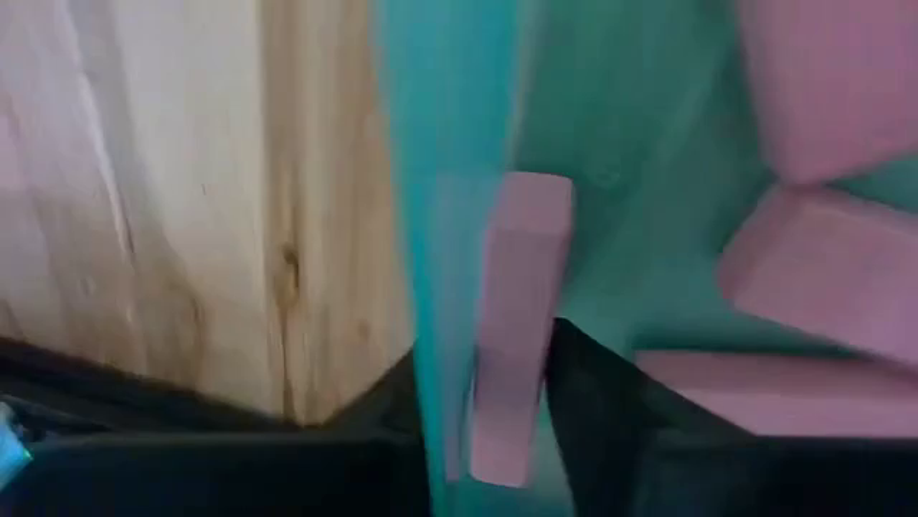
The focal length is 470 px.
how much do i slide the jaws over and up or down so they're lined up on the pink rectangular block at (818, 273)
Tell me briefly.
Move 62 mm right and 22 mm up.

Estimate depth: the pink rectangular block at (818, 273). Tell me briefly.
That's 93 mm.

